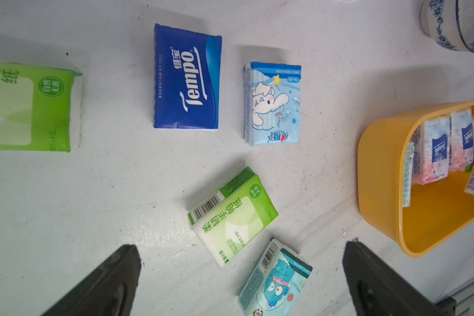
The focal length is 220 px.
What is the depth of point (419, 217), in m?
0.325
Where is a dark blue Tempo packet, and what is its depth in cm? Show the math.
Location: (186, 50)
Opposite edges: (155, 75), (219, 78)
Span in pixels = sqrt((219 - 155)^2 + (78 - 75)^2) = 64 px
True span ≈ 5.0 cm
Distance = focal length * true span / span in pixels = 220 * 5.0 / 64 = 17.2 cm
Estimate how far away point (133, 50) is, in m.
0.177
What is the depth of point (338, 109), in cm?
27.0
